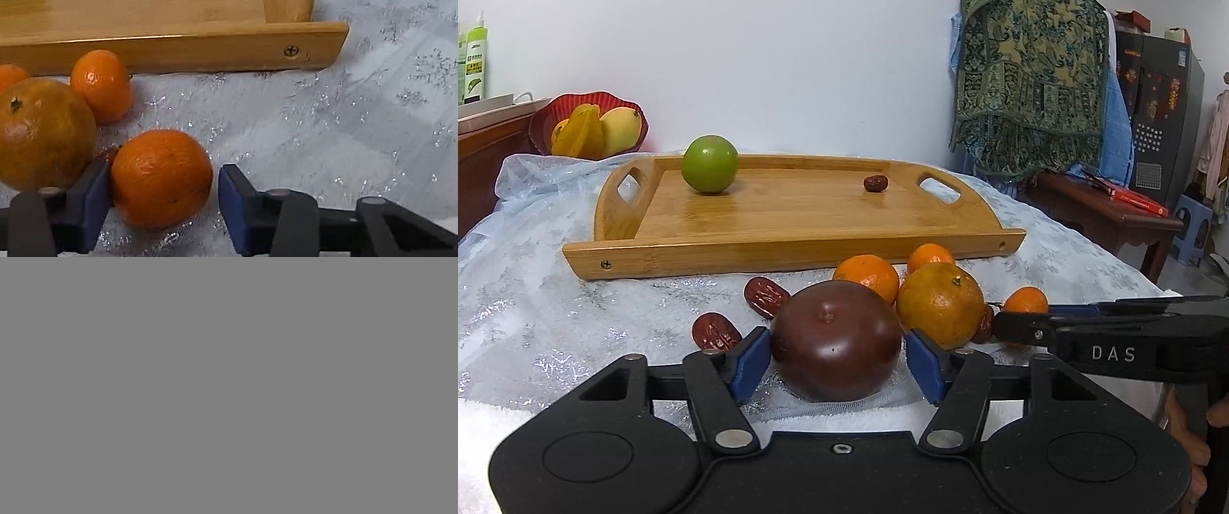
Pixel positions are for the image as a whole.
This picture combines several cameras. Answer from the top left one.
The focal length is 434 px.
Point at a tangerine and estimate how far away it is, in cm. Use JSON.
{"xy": [162, 176], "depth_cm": 12.5}
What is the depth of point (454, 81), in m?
0.208
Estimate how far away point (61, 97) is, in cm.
17.8
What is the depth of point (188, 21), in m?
0.289
